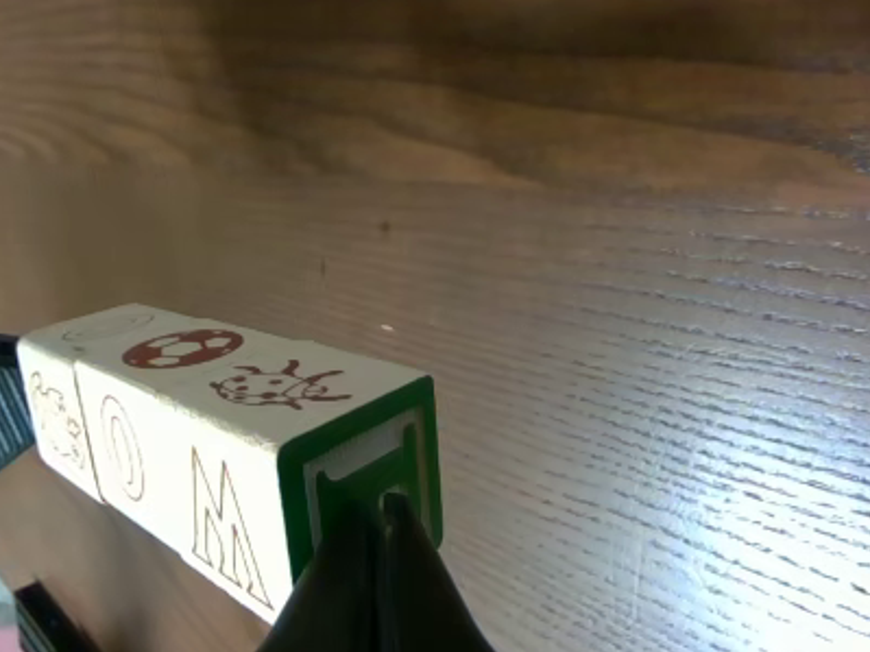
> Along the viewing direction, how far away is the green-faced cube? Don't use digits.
nine centimetres
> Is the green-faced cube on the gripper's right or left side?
left
